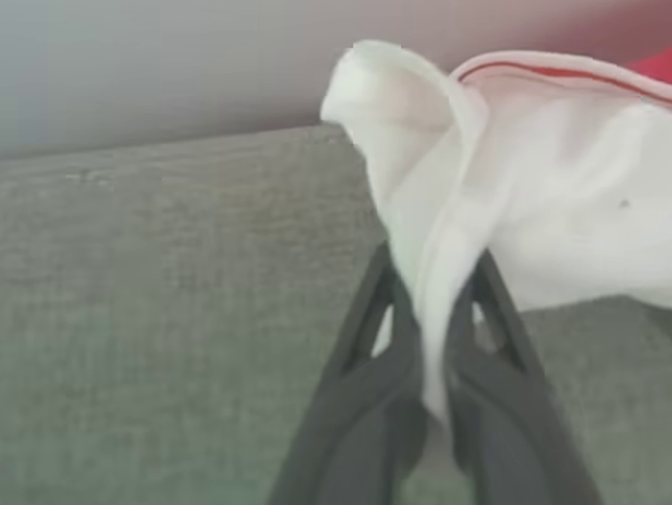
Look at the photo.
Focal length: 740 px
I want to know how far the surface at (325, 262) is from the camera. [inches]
It's about 6.4 inches away.
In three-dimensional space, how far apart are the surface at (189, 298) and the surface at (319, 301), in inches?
About 1.0 inches, straight-line.
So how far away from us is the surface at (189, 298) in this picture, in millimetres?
Roughly 159 millimetres from the viewpoint.
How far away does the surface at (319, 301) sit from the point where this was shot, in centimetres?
Around 15.7 centimetres.
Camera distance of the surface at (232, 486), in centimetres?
I'd estimate 13.9 centimetres.
